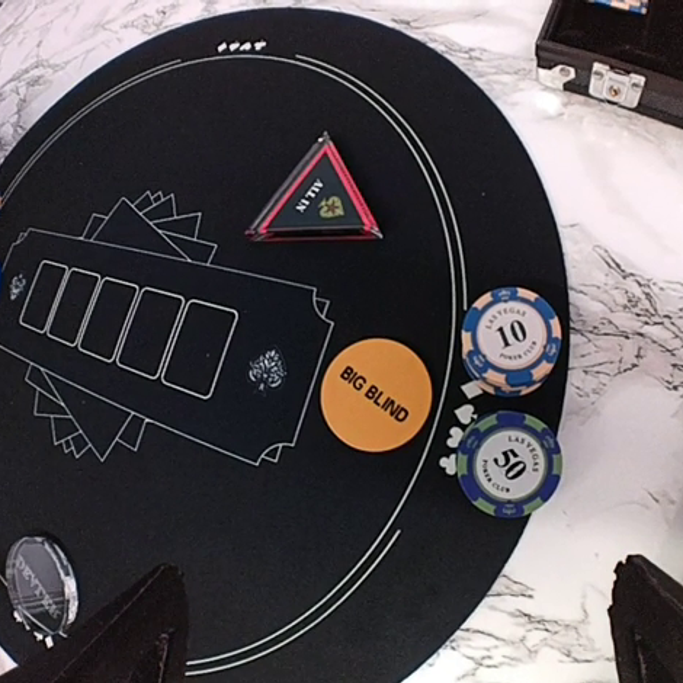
> Determine whether the orange BIG BLIND button is wider than 3 cm. Reply YES or NO.
YES
> Measure how far the orange BIG BLIND button near x=377, y=381 and the red-edged triangle near x=318, y=204 are from each other. (Unit: centimetres)
9.4 cm
> Find the distance between the red-edged triangle and the camera. (Unit: centimetres)
24.0 cm
